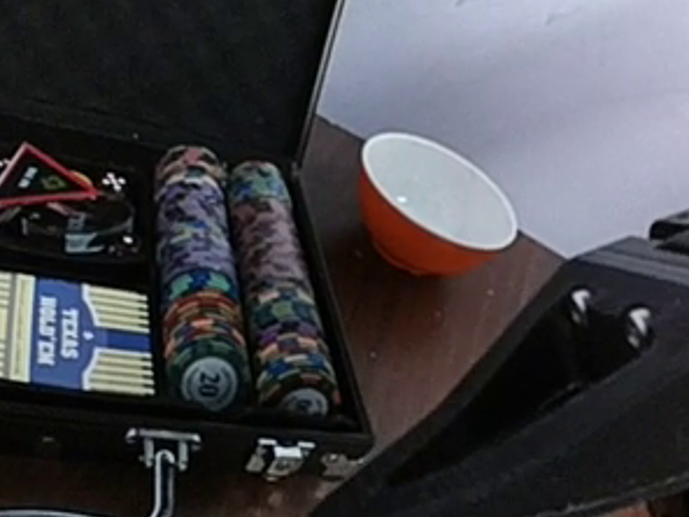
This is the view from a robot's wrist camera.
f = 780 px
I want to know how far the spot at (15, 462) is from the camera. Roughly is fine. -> 303 mm
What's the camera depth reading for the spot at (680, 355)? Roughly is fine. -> 102 mm
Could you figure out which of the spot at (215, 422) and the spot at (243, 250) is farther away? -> The spot at (243, 250)
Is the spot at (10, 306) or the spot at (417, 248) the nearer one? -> The spot at (10, 306)
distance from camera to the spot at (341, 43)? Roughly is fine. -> 695 mm
